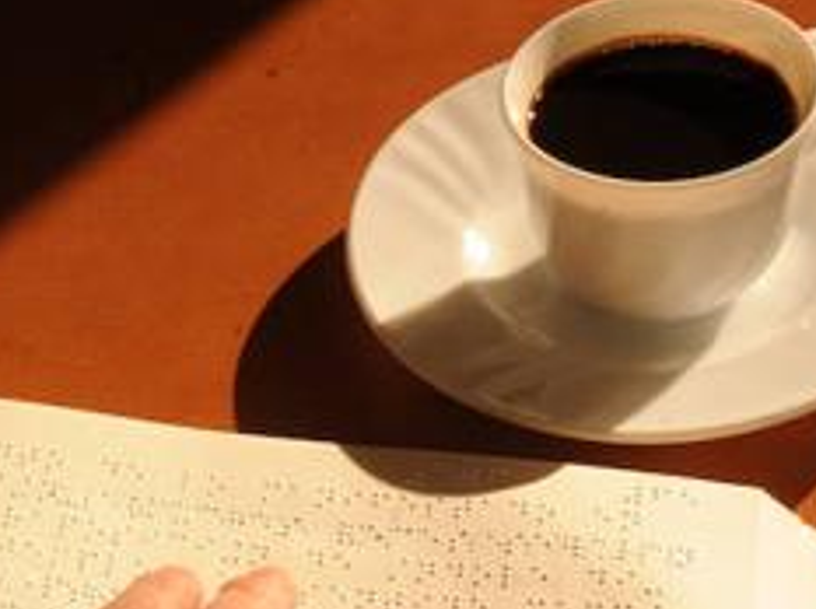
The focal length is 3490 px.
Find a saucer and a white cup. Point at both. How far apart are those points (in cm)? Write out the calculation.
Saucer: pixel (656, 369), depth ~ 67.8 cm
White cup: pixel (670, 215), depth ~ 65.6 cm
Offset across the image ~ 2.7 cm
Depth offset = 67.8 - 65.6 = 2.2 cm
Distance = sqrt(offset across the image**2 + depth offset**2) = sqrt(2.7**2 + 2.2**2) = 3.5 cm
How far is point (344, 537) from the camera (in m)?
0.660
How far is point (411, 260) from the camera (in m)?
0.707
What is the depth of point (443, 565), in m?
0.652
